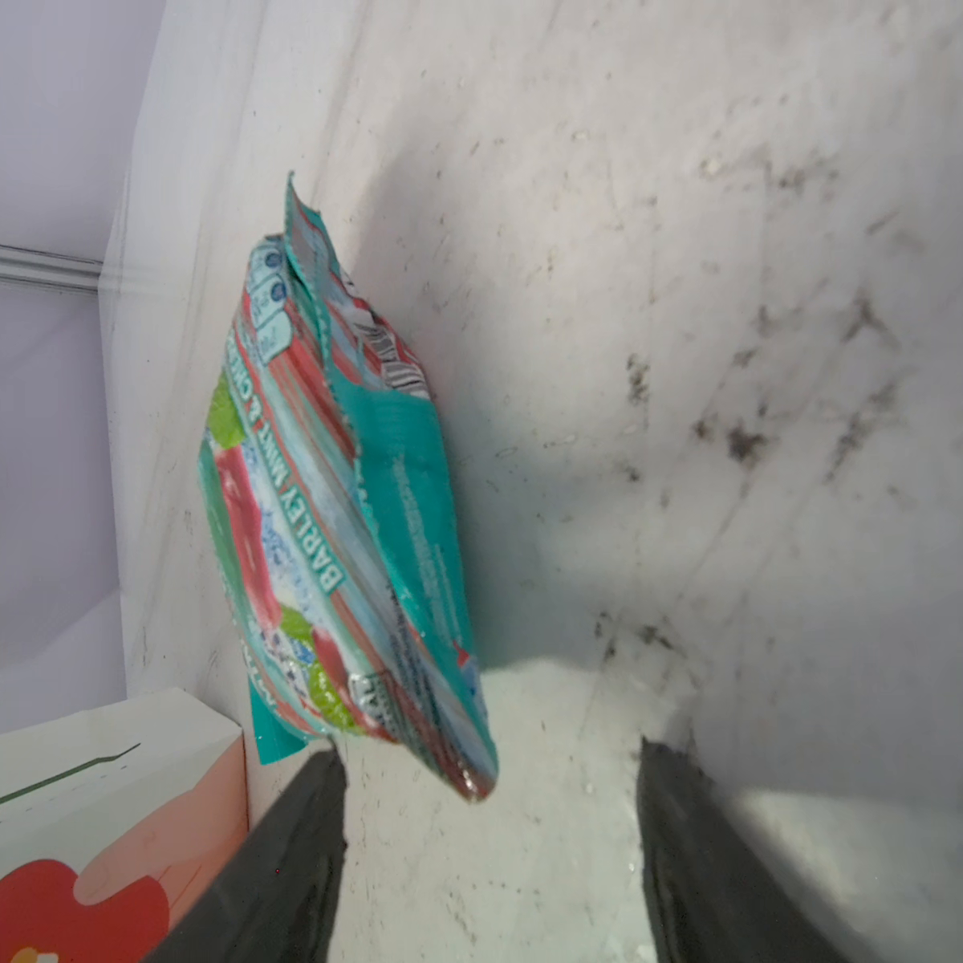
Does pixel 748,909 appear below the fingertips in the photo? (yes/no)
Yes

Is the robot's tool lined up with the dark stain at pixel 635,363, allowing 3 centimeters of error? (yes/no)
No

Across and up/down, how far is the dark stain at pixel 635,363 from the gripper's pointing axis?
2.8 centimeters to the right; 5.9 centimeters up

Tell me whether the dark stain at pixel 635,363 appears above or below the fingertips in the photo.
Above

